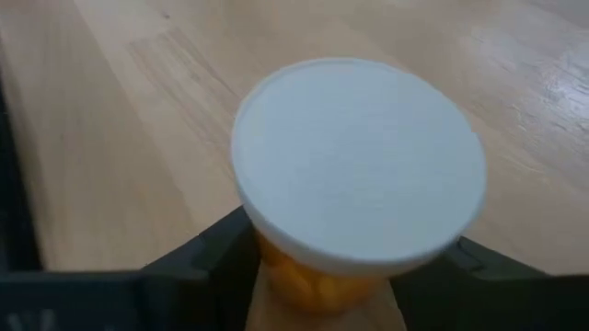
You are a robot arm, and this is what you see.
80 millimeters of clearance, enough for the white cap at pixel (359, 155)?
Yes

